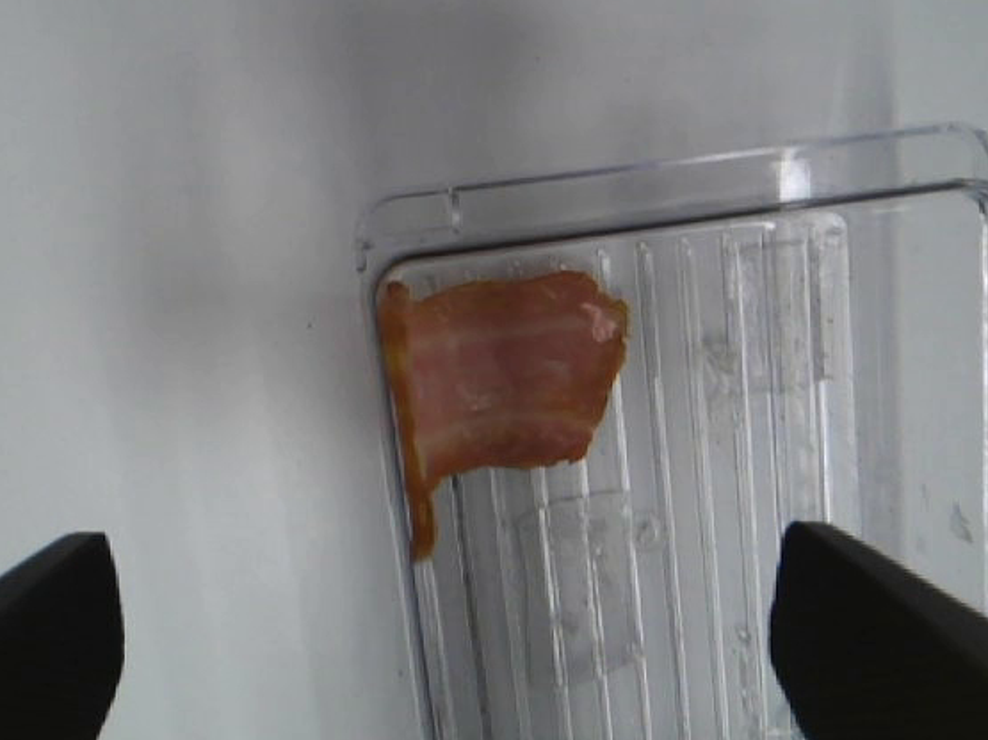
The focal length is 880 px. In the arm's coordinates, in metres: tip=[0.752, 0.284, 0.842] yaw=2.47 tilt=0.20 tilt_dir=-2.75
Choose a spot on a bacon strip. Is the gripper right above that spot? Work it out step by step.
Bacon strip: at (502, 367)
Going straight down, the gripper lands at: (398, 406)
Error right in the picture ≈ 0.027 m
Error up in the picture ≈ 0.010 m
Picture right, in the arm's axes = (cos(yaw), sin(yaw)) = (cos(2.47), sin(2.47)) = (-0.783, 0.622)
Picture up, in the arm's axes = (-sin(yaw), cos(yaw)) = (-0.622, -0.783)
Move = error right × picture right + error up × picture up = 0.027 × (-0.783, 0.622) + 0.010 × (-0.622, -0.783) = (-0.027, 0.009) m
New position = tip + move = (0.752, 0.284) + (-0.027, 0.009) = (0.725, 0.293) m
Distance to move = √((-0.027)² + 0.009²) = 0.028 m
Lined up (within 0.02 m)? 0.028 ≥ 0.02, so no
